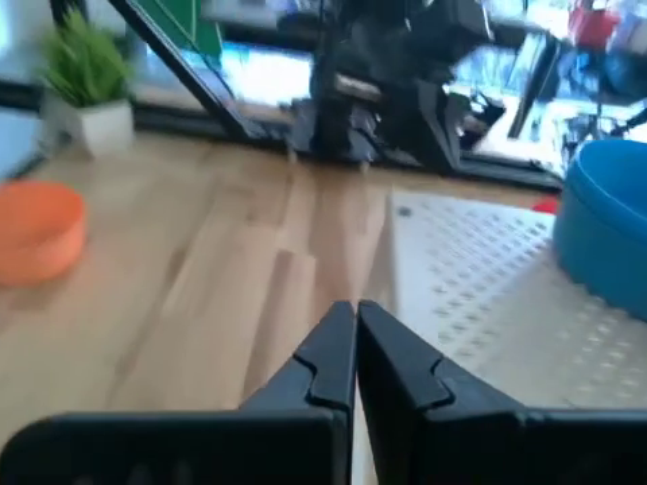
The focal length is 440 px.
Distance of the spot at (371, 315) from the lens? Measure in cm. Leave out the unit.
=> 9.3
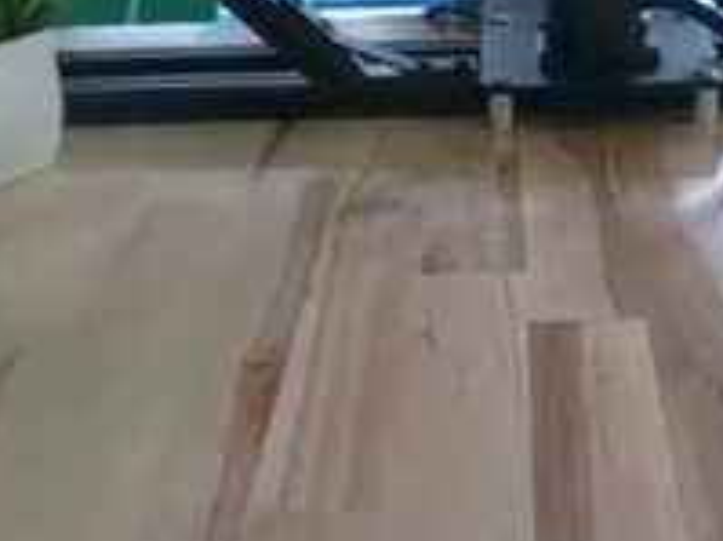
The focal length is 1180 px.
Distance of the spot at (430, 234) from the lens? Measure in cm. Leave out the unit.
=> 51.5
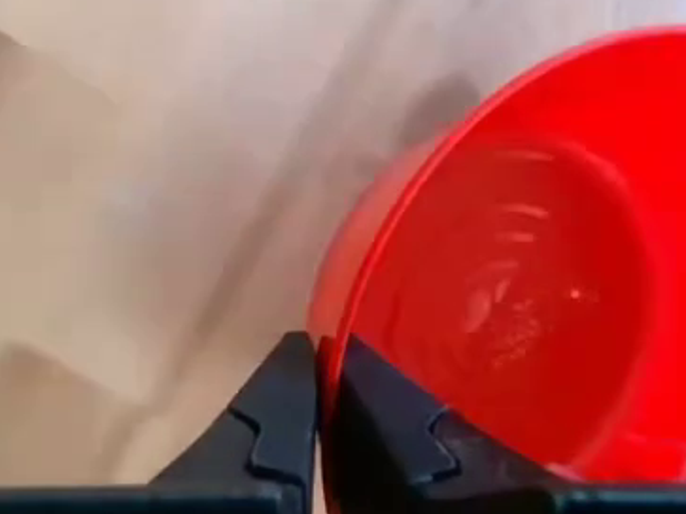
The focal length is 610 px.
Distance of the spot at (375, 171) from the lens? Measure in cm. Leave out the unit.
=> 15.9
